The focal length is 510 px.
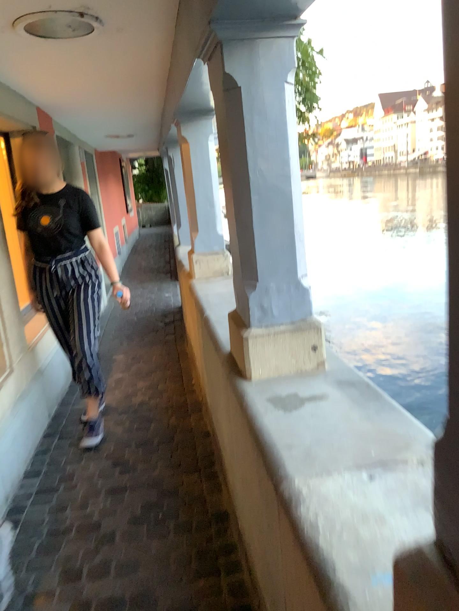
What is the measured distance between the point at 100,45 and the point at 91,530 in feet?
7.50

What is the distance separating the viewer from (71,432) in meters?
3.01

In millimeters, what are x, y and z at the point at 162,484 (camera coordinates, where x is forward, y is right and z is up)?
(2422, -313, -883)

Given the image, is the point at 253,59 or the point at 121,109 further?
the point at 121,109

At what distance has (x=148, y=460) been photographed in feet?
8.70

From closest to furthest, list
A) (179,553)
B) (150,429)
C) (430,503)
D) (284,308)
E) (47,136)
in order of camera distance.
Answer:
(430,503)
(284,308)
(179,553)
(47,136)
(150,429)

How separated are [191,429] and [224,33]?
84.1 inches

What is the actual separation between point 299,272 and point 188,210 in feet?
6.91

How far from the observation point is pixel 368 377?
5.53 feet

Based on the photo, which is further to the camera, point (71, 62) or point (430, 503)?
point (71, 62)

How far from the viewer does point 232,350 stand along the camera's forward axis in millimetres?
1966

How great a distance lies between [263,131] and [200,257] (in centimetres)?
214

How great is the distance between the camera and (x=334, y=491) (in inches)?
43.2

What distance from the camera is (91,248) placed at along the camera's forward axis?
2.94m

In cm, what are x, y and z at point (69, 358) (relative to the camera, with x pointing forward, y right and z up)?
(303, -94, -35)

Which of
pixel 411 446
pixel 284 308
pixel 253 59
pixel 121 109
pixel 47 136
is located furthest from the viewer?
pixel 121 109

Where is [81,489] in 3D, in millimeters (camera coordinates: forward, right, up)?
(2414, -696, -903)

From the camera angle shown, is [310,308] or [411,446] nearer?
[411,446]

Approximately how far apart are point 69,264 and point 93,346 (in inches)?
18.7

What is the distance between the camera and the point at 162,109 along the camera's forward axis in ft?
14.3

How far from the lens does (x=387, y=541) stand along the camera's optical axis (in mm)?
939

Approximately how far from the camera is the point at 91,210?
2.89 m

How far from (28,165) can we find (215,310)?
4.20 feet
